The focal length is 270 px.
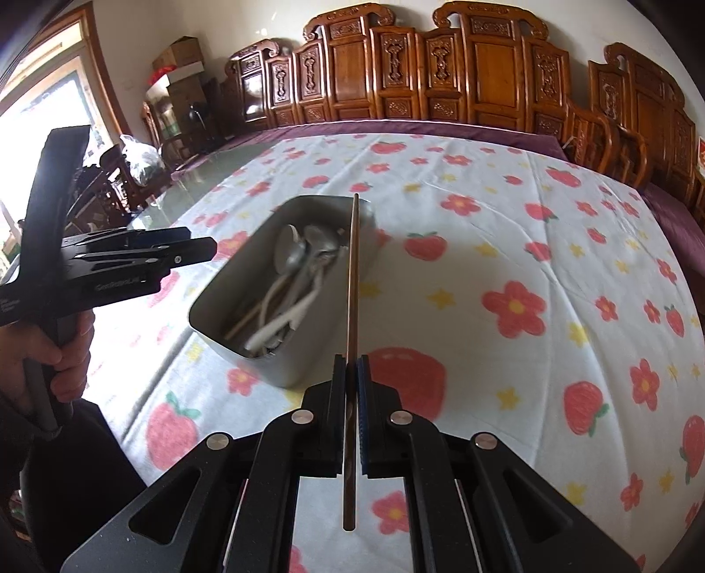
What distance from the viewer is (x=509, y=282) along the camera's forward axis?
0.249m

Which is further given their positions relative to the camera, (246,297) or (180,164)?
(180,164)

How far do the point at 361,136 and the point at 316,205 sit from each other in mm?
427

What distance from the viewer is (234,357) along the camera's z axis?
200mm

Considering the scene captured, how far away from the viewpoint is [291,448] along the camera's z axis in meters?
0.065

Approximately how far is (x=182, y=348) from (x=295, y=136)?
119.1cm

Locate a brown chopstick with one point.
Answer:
[353,282]

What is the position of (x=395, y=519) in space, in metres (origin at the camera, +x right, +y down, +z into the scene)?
(0.031, 0.153, 0.139)

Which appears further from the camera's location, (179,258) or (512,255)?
(512,255)

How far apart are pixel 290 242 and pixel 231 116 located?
1890mm

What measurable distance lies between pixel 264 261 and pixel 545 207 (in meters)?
0.410

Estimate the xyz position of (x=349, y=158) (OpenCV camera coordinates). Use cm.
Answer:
(-0.4, -29.1, 51.8)

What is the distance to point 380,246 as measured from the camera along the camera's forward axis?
12.41 inches

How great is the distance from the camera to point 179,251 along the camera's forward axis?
0.157 meters

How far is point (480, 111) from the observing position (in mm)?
881

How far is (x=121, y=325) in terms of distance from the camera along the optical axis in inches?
12.76

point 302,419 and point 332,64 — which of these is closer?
point 302,419

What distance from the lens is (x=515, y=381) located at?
0.185 metres
